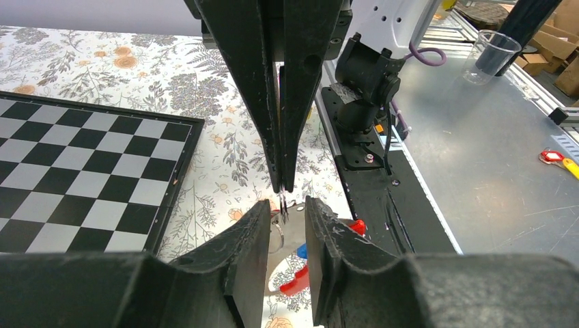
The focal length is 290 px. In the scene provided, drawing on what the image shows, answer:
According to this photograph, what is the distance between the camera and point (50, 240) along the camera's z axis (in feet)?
0.976

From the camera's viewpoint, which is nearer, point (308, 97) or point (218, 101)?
point (308, 97)

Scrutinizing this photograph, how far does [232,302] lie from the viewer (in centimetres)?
5.8

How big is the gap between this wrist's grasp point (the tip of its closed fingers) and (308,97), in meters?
0.054

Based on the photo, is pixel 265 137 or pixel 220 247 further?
pixel 265 137

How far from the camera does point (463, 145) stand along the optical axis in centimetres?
52.0

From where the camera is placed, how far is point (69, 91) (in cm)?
47.1

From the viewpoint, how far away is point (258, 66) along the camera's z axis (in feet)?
0.385

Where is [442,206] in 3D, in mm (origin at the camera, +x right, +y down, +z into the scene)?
(221, 56, 424)

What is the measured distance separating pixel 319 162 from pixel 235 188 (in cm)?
13.5

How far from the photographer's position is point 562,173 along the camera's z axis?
20.01 inches

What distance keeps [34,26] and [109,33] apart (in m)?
0.144

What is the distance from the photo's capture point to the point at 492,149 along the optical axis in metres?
0.523

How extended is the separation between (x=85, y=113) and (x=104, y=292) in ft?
1.592

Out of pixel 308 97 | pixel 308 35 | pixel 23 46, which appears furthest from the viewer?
pixel 23 46

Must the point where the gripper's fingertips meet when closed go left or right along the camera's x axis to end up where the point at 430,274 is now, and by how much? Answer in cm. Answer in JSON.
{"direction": "right", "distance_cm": 1.7}

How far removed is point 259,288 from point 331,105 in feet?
1.500

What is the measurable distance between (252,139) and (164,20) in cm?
38.5

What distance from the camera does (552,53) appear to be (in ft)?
8.451

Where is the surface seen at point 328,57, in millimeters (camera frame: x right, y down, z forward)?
(21, -63, 168)

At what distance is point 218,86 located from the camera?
532mm

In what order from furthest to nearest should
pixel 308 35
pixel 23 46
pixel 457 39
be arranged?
pixel 457 39
pixel 23 46
pixel 308 35

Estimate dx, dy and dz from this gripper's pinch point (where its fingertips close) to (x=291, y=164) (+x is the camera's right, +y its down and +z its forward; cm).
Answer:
(0.3, -2.0, 0.3)

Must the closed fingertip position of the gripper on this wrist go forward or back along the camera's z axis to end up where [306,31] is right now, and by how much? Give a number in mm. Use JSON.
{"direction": "back", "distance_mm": 45}

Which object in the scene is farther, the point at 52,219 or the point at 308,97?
the point at 52,219

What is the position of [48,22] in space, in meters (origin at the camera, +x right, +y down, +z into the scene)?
(-0.494, -0.294, 0.592)

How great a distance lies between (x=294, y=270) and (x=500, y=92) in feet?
2.096
